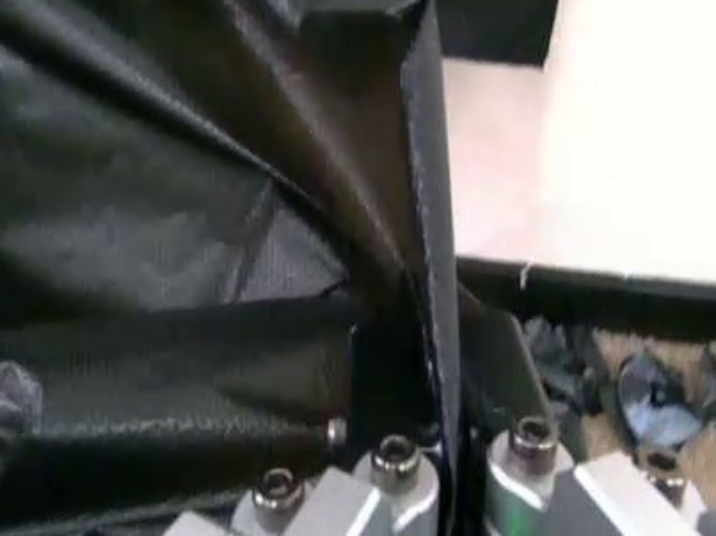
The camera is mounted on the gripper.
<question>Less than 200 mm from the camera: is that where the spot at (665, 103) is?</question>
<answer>Nope.</answer>
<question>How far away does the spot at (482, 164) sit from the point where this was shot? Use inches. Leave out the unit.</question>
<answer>15.9</answer>
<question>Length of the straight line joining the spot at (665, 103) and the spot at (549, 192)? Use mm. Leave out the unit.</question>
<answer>83</answer>
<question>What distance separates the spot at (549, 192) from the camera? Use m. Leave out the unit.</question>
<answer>0.406</answer>
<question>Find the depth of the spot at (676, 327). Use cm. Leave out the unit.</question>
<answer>45.8</answer>
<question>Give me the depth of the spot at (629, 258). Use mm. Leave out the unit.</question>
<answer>426</answer>
